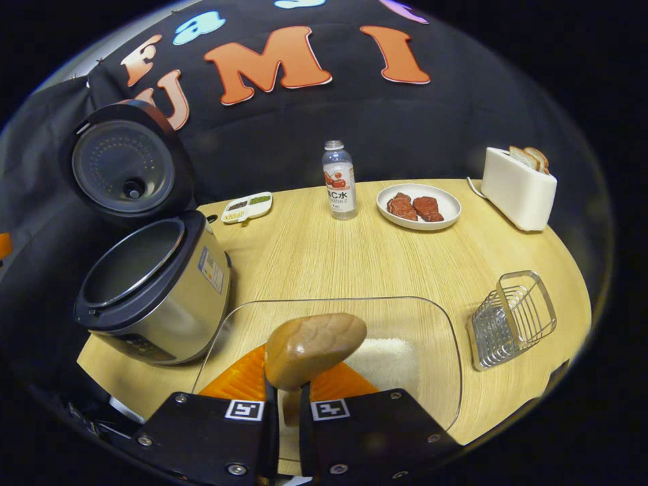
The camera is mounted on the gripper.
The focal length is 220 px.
Next: the spot at (439, 212) or the spot at (171, 219), which is closer to the camera?

The spot at (171, 219)

Camera distance of the spot at (354, 358)? Round it.

22 centimetres

the spot at (289, 185) or the spot at (282, 246) nearer to camera

The spot at (282, 246)

Guess how far the spot at (221, 92) is from the lens. Round it.

47 centimetres

